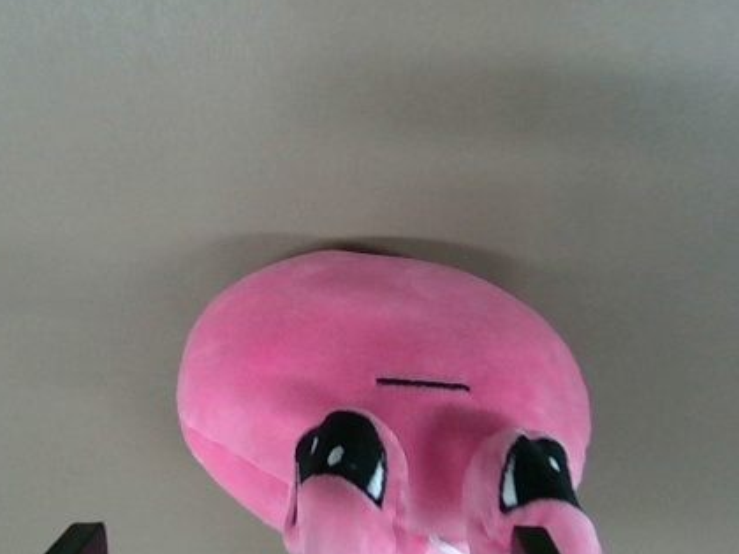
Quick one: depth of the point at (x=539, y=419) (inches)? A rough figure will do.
Close to 10 in.
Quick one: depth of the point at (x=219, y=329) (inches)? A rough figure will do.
Close to 11 in.
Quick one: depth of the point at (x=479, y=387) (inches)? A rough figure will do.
Close to 10 in.
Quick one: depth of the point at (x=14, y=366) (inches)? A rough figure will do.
Close to 15 in.
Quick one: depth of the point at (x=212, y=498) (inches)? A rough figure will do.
Close to 16 in.
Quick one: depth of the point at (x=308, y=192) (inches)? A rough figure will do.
Close to 14 in.
